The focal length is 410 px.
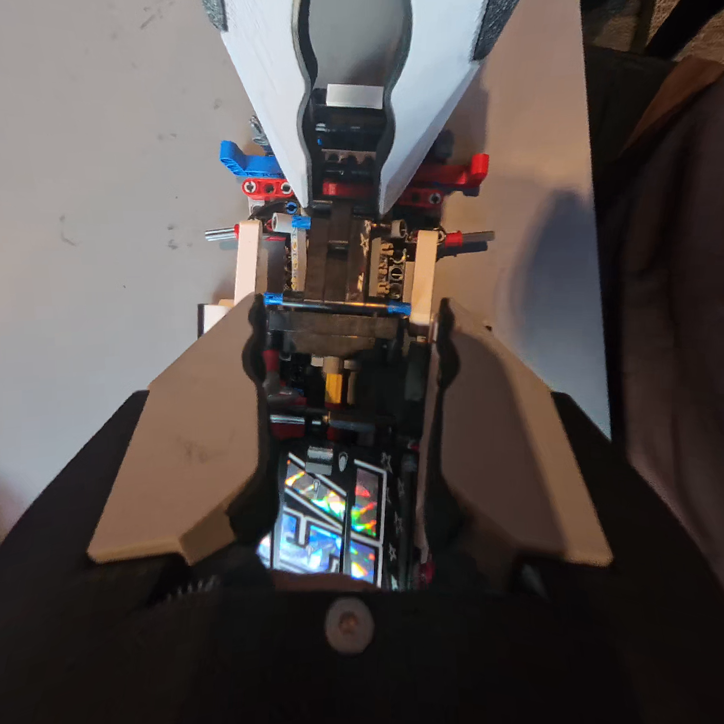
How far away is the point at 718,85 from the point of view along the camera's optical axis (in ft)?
0.614

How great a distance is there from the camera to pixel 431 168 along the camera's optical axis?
178 millimetres

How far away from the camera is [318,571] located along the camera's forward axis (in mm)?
148

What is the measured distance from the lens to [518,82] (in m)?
0.190

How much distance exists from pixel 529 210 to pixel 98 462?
7.86 inches

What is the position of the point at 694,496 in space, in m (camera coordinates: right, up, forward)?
(0.153, -0.061, 0.198)

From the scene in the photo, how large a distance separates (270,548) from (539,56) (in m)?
0.242

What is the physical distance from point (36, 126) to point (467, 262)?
230 mm

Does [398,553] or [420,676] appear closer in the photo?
[420,676]

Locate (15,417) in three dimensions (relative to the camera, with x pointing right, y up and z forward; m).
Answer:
(-0.187, -0.029, 0.221)

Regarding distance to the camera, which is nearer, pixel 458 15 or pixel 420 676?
pixel 420 676

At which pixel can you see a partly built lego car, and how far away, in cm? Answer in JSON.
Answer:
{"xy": [340, 260], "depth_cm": 15.8}

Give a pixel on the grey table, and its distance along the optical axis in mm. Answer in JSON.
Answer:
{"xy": [72, 165], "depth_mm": 204}

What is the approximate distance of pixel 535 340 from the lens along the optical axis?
205 mm

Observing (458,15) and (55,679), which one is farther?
(458,15)

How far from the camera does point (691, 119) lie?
19.2 cm

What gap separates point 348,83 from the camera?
0.193 m

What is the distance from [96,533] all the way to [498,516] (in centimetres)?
6.3

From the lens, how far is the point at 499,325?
0.205 metres
